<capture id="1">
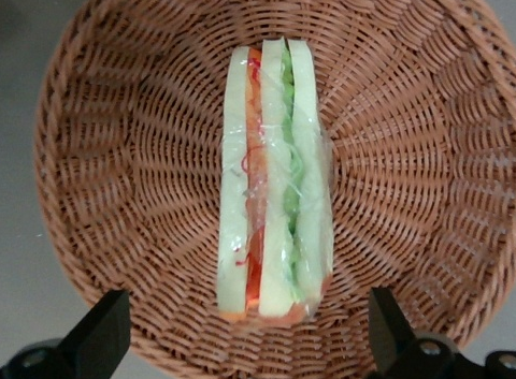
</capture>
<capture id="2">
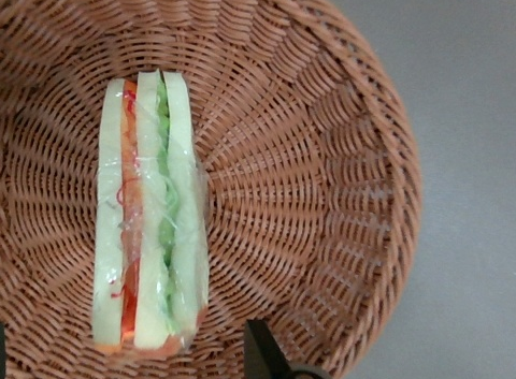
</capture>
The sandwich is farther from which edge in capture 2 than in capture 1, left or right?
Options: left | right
right
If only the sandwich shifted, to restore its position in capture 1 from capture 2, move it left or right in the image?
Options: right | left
right
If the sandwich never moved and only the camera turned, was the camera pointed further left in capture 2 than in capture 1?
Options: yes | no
no
